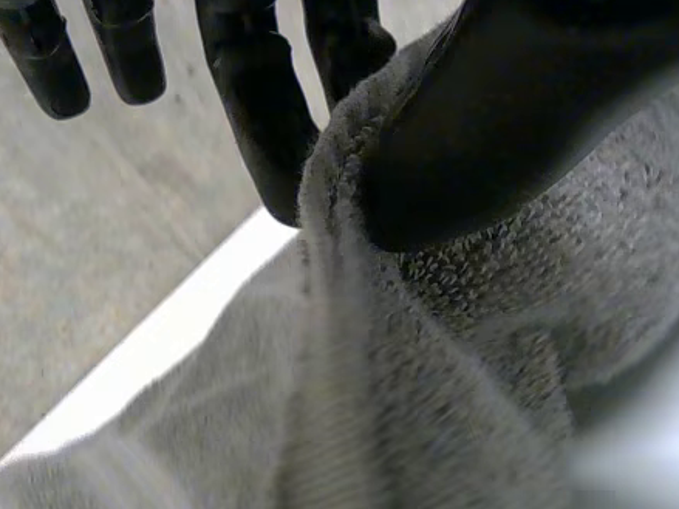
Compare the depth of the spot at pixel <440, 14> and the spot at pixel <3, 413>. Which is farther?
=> spot at pixel <440, 14>
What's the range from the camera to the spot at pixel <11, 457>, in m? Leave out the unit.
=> 0.548
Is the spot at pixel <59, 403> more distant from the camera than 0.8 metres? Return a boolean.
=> false
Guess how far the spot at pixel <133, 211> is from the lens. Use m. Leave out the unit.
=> 0.643
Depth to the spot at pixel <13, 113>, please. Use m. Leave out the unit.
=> 0.586
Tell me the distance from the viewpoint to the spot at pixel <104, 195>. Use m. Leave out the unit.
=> 0.628
